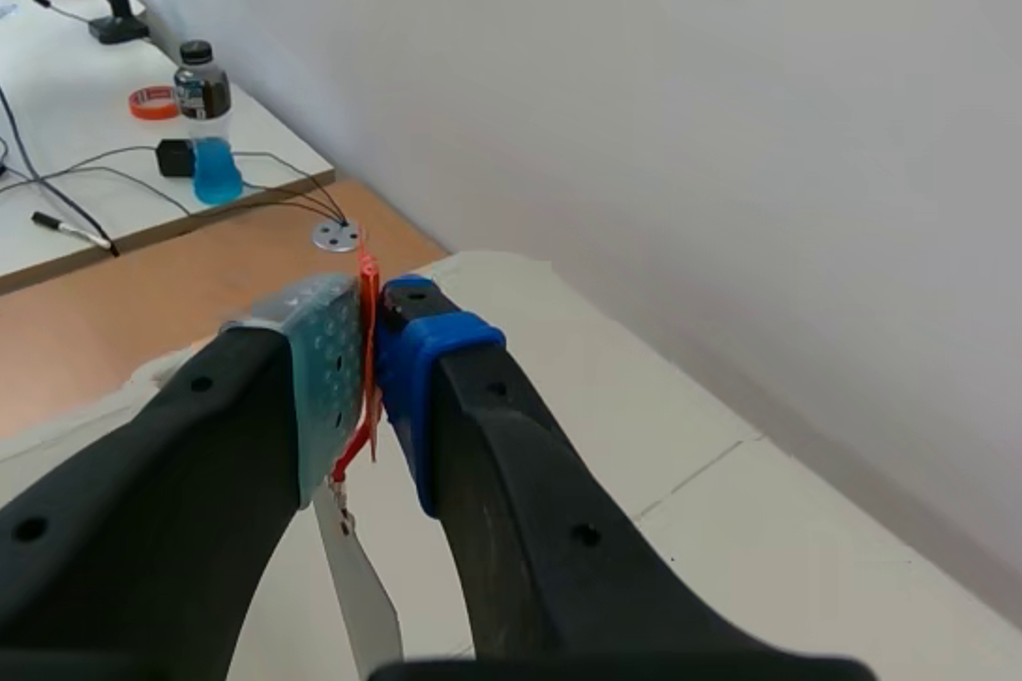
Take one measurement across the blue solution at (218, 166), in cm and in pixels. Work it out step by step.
Actual size ≈ 9.3 cm
Edge pixels: (218, 137), (218, 203)
Apparent size = 203 − 137 = 66 px
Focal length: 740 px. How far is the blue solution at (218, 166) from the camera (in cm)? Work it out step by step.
Depth = focal length × actual size / apparent size = 740 × 9.3 / 66 = 104.3 cm
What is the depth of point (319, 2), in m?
1.039
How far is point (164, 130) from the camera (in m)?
1.190
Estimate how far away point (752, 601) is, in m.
0.406
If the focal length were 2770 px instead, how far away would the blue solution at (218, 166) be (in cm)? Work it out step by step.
Depth = focal length × actual size / apparent size = 2770 × 9.3 / 66 = 390.3 cm
